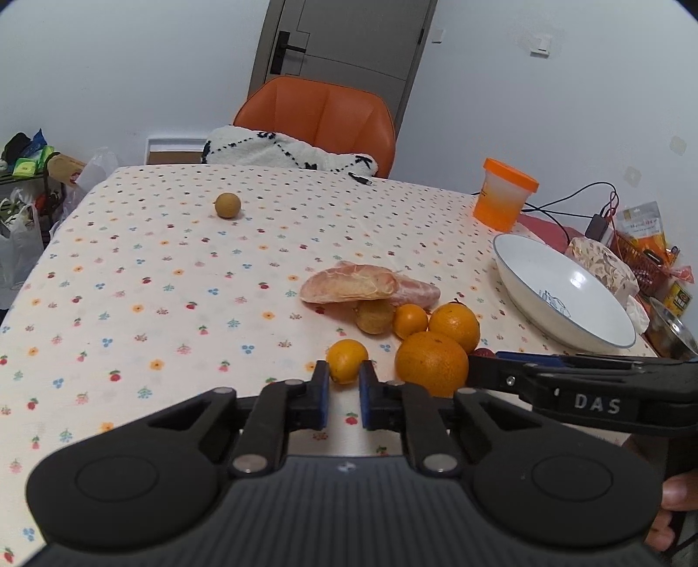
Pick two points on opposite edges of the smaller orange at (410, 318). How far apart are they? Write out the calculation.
Physical size ~ 2.5 cm
Opposite edges: (392, 326), (426, 312)
Apparent size = sqrt((426 - 392)**2 + (326 - 312)**2) = 37 px
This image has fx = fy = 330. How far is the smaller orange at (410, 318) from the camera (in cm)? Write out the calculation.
Depth = focal length * physical size / apparent size = 330 * 2.5 / 37 = 22.3 cm
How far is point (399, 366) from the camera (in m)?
0.18
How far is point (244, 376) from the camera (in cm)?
16.6
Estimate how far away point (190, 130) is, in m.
1.35
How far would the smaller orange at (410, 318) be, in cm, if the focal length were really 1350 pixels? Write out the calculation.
Depth = focal length * physical size / apparent size = 1350 * 2.5 / 37 = 91.2 cm
